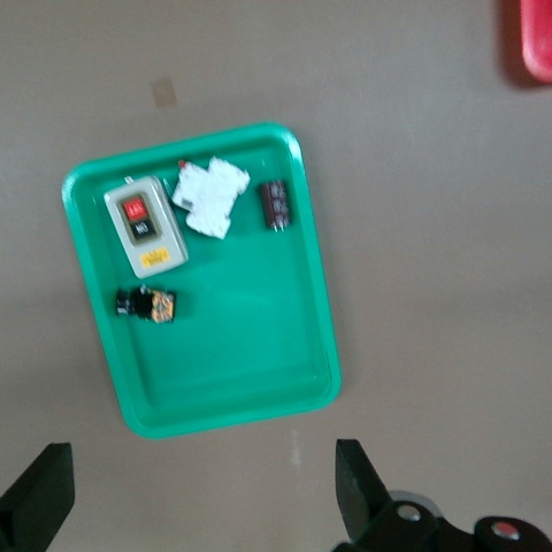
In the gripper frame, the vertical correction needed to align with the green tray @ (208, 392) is 110 mm down.
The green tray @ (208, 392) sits 398 mm from the gripper's fingertips.
